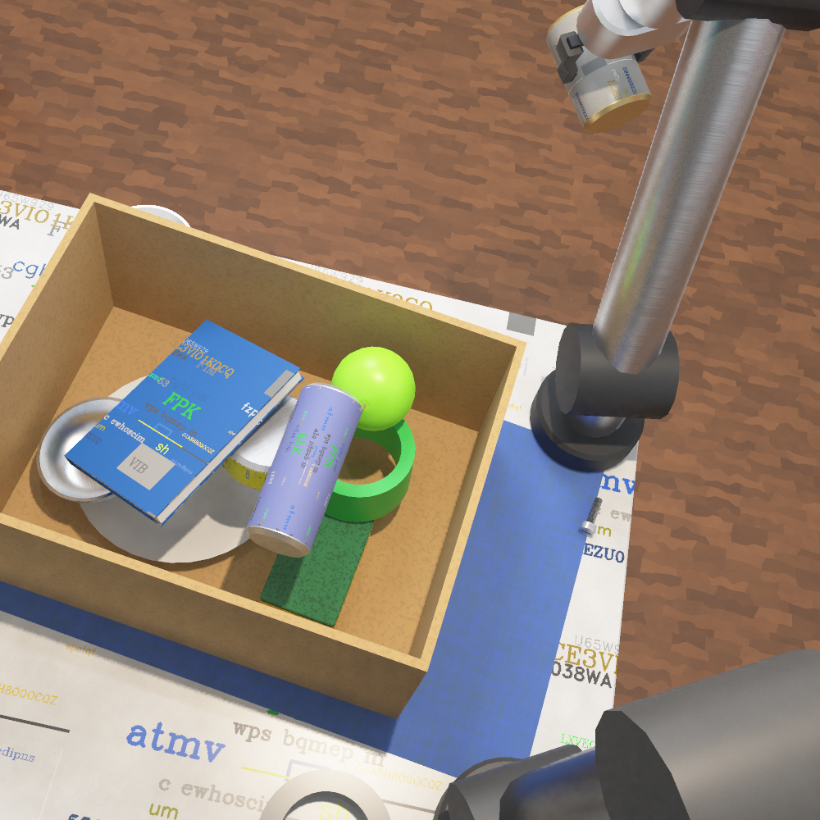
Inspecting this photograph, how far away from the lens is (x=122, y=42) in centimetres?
225.8

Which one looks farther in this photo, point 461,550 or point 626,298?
point 626,298

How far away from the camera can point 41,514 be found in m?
0.968

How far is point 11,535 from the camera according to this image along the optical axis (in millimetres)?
808

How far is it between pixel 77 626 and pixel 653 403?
0.544m

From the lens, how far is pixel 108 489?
2.878 feet

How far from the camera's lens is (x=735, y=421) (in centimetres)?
204.3

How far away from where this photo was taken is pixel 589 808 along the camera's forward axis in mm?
581

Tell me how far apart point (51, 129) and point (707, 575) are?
1.511 meters

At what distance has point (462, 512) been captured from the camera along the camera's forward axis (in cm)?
89.0

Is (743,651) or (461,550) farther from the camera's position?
(743,651)

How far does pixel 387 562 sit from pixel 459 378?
0.600ft

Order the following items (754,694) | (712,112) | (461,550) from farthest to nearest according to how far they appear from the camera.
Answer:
(461,550), (712,112), (754,694)

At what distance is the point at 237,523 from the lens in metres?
0.977

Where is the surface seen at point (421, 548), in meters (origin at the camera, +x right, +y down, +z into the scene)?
(0.011, 0.129, 1.005)

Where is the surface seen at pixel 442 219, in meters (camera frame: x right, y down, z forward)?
(0.065, -0.383, 2.164)

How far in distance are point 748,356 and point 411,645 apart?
4.489 feet

